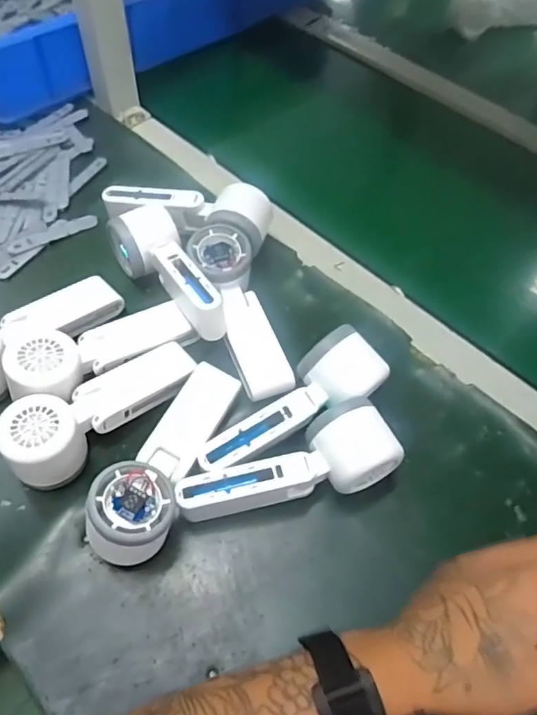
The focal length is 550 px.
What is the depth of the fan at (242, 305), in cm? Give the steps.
Edge pixels: (210, 225), (278, 396)
Physical size ≈ 16.4 cm
Size in the image = √((278 − 210)² + (396 − 225)²) = 184 px
Distance = focal length × physical size / size in the image = 550 × 16.4 / 184 = 49.0 cm
